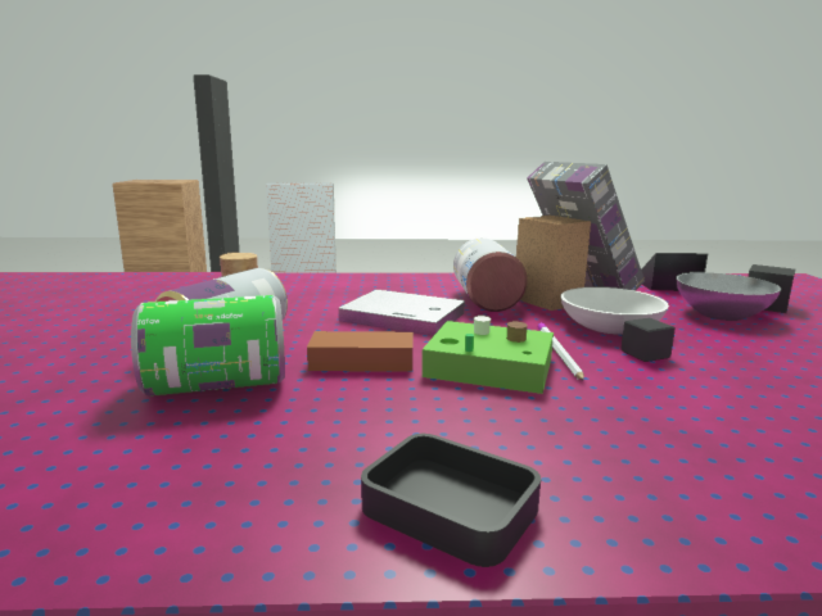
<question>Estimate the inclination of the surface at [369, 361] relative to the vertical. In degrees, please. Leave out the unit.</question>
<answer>0</answer>
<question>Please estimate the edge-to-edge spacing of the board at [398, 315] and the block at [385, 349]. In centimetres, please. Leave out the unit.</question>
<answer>5.9</answer>
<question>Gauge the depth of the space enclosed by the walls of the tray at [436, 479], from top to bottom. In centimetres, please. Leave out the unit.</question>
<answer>1.7</answer>
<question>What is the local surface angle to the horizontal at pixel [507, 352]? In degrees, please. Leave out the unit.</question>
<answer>0</answer>
